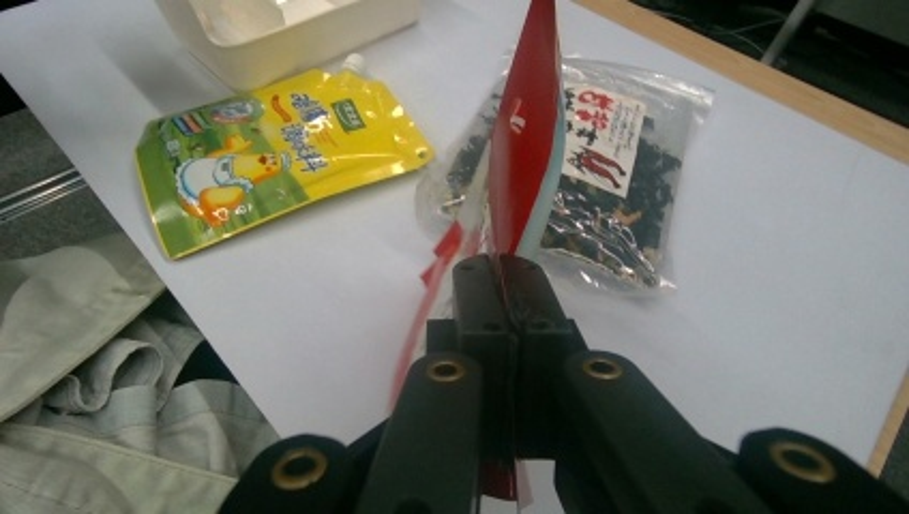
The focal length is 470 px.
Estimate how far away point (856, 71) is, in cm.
159.5
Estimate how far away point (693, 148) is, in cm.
39.4
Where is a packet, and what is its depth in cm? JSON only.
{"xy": [286, 144], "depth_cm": 35.0}
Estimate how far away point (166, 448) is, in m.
0.288
